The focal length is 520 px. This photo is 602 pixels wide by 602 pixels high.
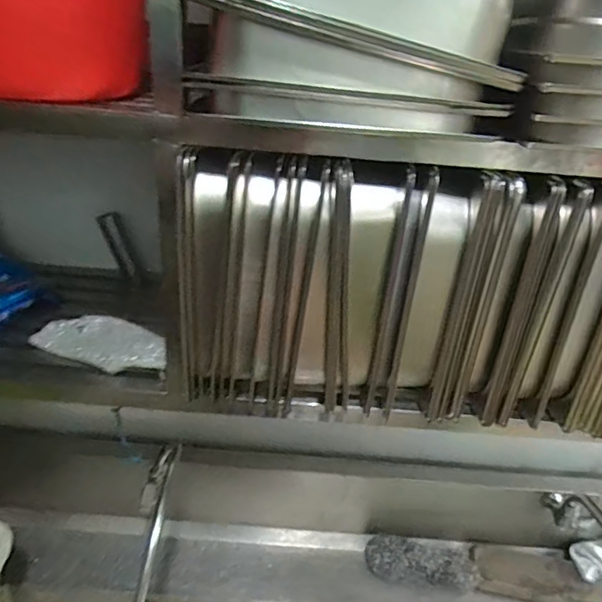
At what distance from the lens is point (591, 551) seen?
2.935ft

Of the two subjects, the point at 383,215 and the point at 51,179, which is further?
the point at 51,179

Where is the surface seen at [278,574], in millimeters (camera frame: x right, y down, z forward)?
(-39, 468, 889)

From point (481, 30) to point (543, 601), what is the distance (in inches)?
34.09

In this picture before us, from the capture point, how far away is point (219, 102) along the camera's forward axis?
0.441 m

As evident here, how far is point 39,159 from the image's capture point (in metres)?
0.768

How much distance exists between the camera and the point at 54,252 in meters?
0.929

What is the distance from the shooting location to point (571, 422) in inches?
20.81

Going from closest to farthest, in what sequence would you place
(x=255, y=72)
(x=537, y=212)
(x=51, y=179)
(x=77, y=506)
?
(x=255, y=72)
(x=537, y=212)
(x=51, y=179)
(x=77, y=506)

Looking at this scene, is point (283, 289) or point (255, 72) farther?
point (283, 289)

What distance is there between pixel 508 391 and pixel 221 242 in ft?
1.032

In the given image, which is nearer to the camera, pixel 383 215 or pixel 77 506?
pixel 383 215

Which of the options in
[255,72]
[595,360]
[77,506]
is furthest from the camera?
[77,506]

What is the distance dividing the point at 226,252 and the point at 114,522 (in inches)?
26.74

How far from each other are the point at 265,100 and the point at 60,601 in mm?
851

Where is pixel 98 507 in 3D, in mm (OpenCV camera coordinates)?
(-357, 364, 919)

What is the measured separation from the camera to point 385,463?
99.1cm

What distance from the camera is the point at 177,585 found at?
0.846m

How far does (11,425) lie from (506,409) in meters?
0.647

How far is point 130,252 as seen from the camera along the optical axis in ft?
2.567

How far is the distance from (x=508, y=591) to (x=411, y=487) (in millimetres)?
222

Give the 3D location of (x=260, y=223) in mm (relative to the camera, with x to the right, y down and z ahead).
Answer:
(-35, -67, 450)

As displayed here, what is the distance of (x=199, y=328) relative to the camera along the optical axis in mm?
496
